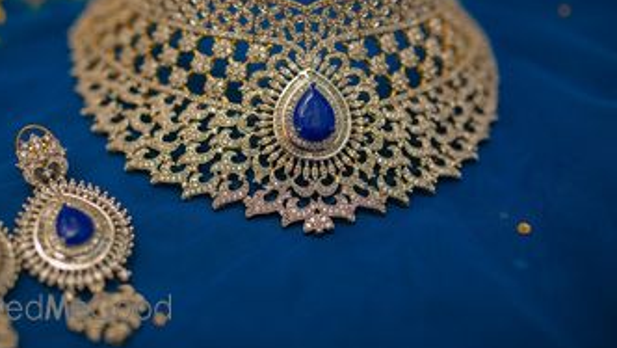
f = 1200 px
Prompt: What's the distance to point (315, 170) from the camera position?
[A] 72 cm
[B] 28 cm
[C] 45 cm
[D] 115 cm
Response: [C] 45 cm

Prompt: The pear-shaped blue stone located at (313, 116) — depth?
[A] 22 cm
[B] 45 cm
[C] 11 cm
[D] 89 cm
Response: [B] 45 cm

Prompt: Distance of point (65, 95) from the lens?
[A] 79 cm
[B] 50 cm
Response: [B] 50 cm

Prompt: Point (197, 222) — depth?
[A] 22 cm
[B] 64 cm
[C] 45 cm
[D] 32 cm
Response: [C] 45 cm

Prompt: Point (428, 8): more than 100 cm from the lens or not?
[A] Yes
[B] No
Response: [B] No

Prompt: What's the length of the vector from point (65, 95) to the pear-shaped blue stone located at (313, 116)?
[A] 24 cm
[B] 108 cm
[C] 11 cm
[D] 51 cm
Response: [C] 11 cm

